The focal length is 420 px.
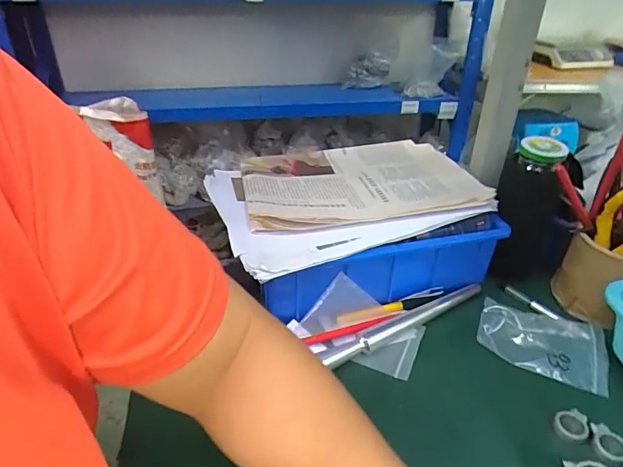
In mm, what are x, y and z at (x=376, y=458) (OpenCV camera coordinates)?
(40, 138, 259)

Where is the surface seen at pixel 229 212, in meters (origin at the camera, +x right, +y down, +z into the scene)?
(-0.100, -0.026, 0.512)

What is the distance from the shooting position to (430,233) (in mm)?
467

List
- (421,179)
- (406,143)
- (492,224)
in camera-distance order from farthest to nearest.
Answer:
(406,143)
(421,179)
(492,224)

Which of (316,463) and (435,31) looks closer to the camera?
(316,463)

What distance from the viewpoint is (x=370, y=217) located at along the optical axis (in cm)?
47.8

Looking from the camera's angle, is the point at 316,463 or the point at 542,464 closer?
the point at 316,463

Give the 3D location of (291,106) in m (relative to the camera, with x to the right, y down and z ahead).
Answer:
(-0.116, -0.744, 2.470)

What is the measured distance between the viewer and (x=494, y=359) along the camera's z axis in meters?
0.427

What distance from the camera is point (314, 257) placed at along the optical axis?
1.394 feet

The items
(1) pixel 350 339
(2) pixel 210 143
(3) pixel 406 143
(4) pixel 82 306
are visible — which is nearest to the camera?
(4) pixel 82 306

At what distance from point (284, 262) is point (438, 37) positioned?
1.575m

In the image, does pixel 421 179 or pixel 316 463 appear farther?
pixel 421 179

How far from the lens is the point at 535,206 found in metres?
0.496

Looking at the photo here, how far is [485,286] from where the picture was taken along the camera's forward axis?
1.745 feet

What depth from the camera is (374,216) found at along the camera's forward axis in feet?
1.574

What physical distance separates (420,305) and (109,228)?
36.8 cm

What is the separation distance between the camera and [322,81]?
8.769ft

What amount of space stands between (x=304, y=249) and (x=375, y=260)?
0.254 ft

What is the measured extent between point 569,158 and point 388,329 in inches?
10.61

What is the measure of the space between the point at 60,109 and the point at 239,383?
6.76 inches

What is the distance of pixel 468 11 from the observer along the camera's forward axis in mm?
1464

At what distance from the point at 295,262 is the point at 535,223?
30.4 cm
